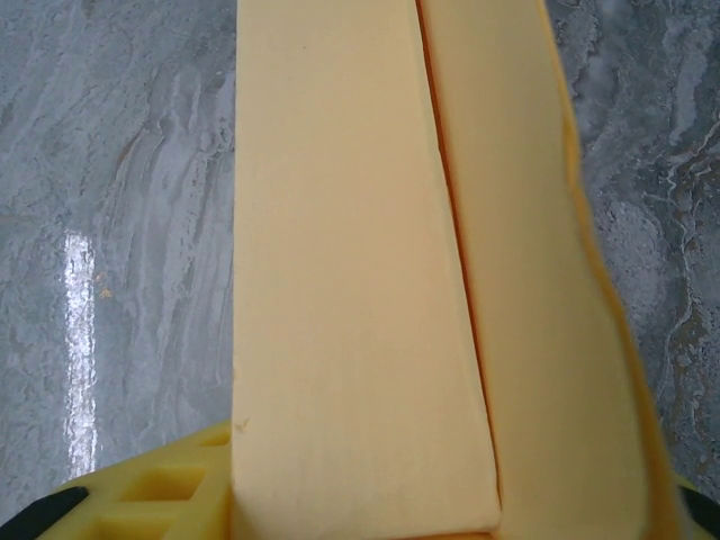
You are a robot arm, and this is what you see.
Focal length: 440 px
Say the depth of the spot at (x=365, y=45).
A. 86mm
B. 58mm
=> A
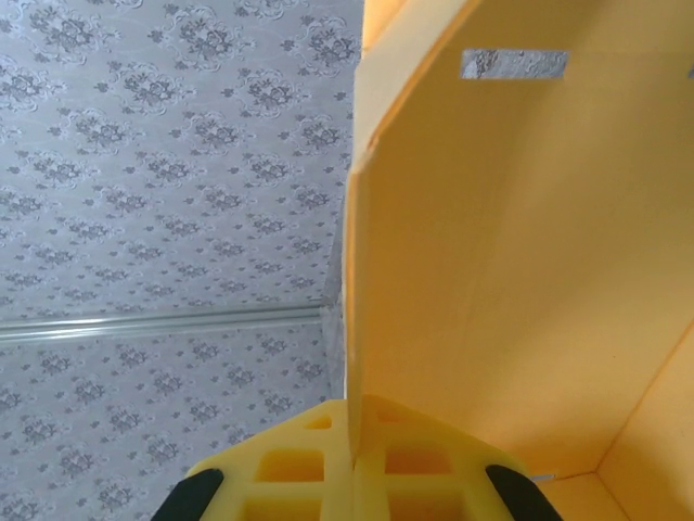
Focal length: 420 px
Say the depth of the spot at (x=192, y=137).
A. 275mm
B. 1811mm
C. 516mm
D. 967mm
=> C
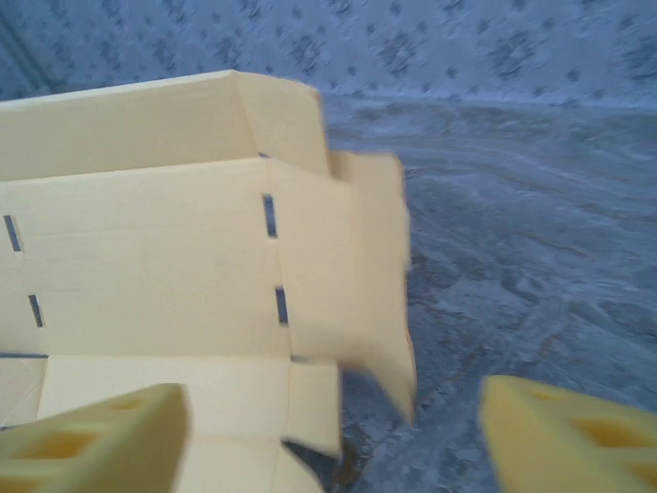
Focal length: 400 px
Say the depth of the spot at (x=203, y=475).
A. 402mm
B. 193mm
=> B
